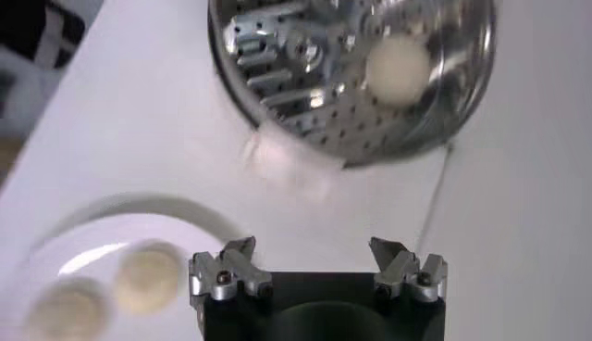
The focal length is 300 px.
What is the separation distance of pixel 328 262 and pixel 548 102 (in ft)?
1.76

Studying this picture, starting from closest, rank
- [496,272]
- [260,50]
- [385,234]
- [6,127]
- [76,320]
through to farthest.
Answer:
[260,50]
[76,320]
[385,234]
[496,272]
[6,127]

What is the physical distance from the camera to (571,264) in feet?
1.93

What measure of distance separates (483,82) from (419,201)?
0.26 metres

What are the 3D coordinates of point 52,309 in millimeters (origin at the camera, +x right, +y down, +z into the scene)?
(-308, 171, 375)

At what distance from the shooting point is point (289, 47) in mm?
334

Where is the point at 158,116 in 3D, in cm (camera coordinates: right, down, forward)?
(-20.0, -7.9, 42.7)

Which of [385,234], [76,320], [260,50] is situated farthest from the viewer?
[385,234]

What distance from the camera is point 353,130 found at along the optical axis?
35.1 cm

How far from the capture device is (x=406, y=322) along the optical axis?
0.439 ft

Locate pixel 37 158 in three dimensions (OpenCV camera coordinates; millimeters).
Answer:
(-340, -17, 389)

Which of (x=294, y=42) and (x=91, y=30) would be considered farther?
(x=91, y=30)

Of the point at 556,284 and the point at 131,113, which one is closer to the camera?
the point at 131,113

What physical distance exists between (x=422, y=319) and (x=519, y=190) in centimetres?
56.4

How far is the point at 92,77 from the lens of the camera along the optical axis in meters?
0.41

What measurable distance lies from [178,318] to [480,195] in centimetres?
53.7

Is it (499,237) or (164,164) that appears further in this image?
(499,237)

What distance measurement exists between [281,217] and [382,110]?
21.5 cm

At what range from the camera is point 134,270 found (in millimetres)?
404

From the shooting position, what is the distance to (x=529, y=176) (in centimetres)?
57.6

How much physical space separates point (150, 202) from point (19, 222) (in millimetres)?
154

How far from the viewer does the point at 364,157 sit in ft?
1.05

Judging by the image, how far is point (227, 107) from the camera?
1.476ft
